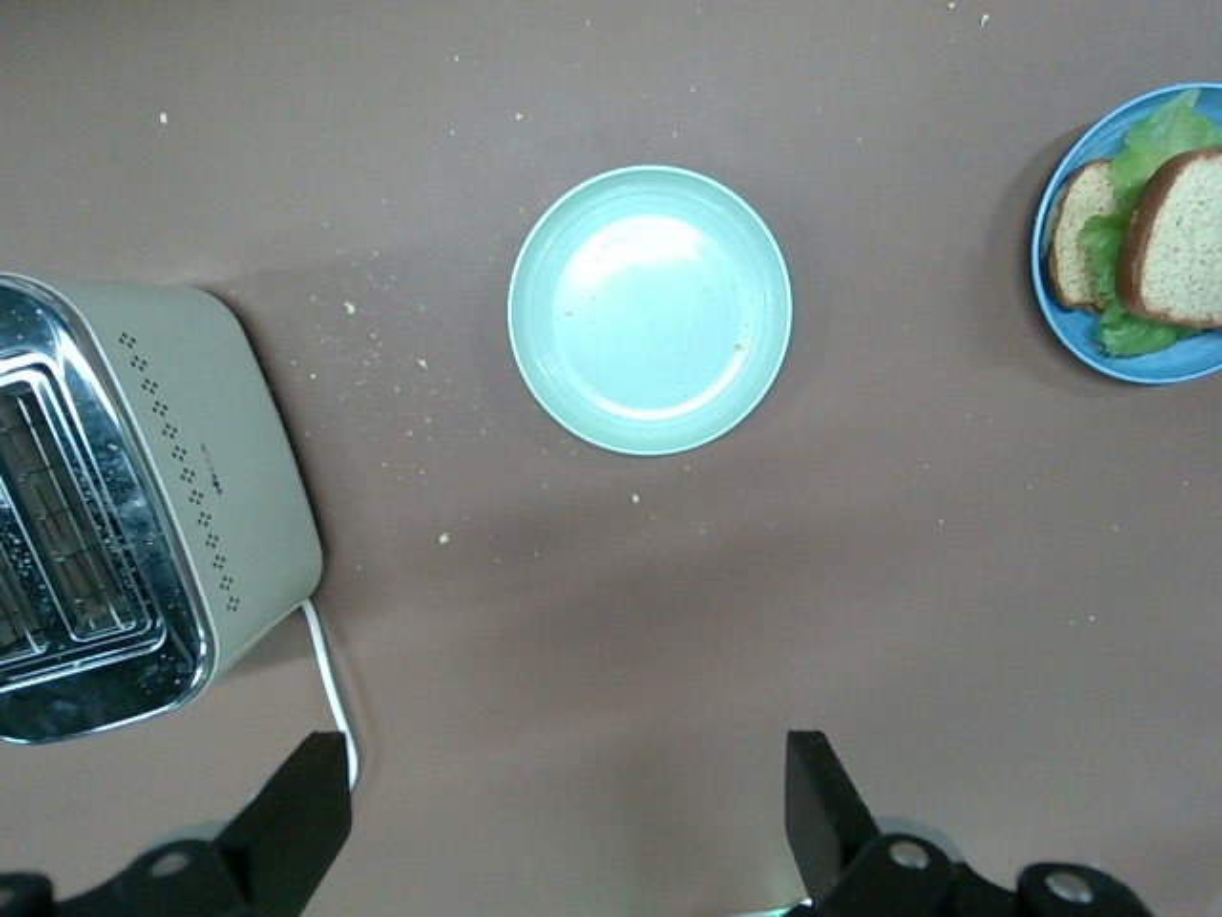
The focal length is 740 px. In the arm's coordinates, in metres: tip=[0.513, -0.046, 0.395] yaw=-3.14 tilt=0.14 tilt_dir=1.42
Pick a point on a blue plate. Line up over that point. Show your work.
Blue plate: at (652, 300)
Where the gripper would land: (614, 431)
Gap right in the image ~ 0.029 m
Gap up in the image ~ 0.093 m
Image right, in the arm's axes = (cos(yaw), sin(yaw)) = (cos(-3.14), sin(-3.14)) = (-1.000, -0.002)
Image up, in the arm's axes = (-sin(yaw), cos(yaw)) = (0.002, -1.000)
Move = gap right * image right + gap up * image up = 0.029 * (-1.000, -0.002) + 0.093 * (0.002, -1.000) = (-0.029, -0.093) m
Goal = tip + move = (0.513, -0.046) + (-0.029, -0.093) = (0.484, -0.139) m
Length of the move = sqrt((-0.029)**2 + (-0.093)**2) = 0.097 m
Lined up to begin with (within 0.02 m)? 0.097 >= 0.02, so no
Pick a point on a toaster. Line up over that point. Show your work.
Toaster: at (159, 535)
Where the gripper would land: (614, 431)
Gap right in the image ~ -0.236 m
Gap up in the image ~ -0.021 m
Image right, in the arm's axes = (cos(yaw), sin(yaw)) = (cos(-3.14), sin(-3.14)) = (-1.000, -0.002)
Image up, in the arm's axes = (-sin(yaw), cos(yaw)) = (0.002, -1.000)
Move = gap right * image right + gap up * image up = -0.236 * (-1.000, -0.002) + (-0.021) * (0.002, -1.000) = (0.236, 0.021) m
Goal = tip + move = (0.513, -0.046) + (0.236, 0.021) = (0.749, -0.025) m
Length of the move = sqrt(0.236**2 + 0.021**2) = 0.237 m
Lined up to begin with (within 0.02 m)? 0.237 >= 0.02, so no
